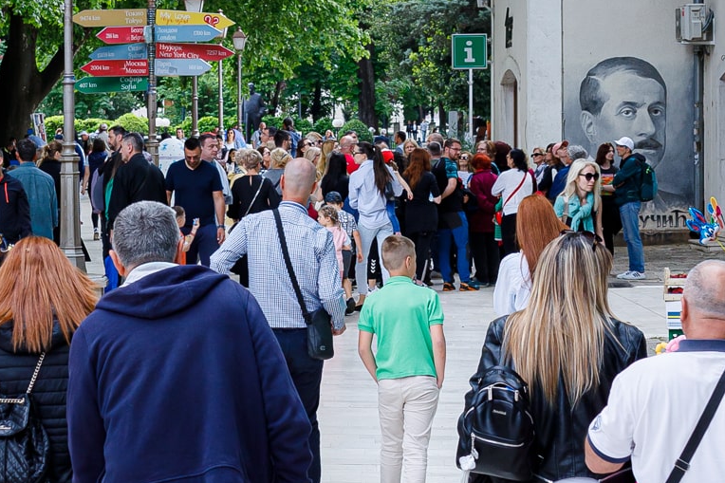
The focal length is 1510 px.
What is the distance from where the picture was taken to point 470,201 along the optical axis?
62.7 ft

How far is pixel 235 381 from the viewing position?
412 centimetres

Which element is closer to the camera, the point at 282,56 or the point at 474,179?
the point at 474,179

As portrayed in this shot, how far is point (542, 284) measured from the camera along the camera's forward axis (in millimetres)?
4788

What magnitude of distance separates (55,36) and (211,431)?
109ft

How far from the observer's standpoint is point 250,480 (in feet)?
13.6

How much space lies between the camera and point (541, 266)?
4.82 m

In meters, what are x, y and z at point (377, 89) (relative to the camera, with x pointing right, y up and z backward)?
(0.67, 6.88, -68.44)

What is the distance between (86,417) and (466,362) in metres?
9.50

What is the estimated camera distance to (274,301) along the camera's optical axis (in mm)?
7786

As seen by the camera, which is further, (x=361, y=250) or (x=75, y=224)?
(x=75, y=224)

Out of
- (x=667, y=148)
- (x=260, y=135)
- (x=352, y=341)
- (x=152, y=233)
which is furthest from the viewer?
(x=260, y=135)

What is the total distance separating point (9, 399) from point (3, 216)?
8.91 meters

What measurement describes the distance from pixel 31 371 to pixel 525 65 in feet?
74.2

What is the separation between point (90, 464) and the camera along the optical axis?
416cm

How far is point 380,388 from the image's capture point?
7.77 metres

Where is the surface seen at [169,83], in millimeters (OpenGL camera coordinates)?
(-9982, 8199, -78636)

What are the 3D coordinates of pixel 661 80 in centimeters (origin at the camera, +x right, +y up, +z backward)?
(515, 278, -2581)

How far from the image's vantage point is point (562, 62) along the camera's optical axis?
2619cm

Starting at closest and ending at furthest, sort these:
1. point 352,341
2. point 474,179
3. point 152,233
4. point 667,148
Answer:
point 152,233, point 352,341, point 474,179, point 667,148

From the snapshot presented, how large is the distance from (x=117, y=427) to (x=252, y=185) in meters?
10.8

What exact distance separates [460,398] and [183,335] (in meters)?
8.04
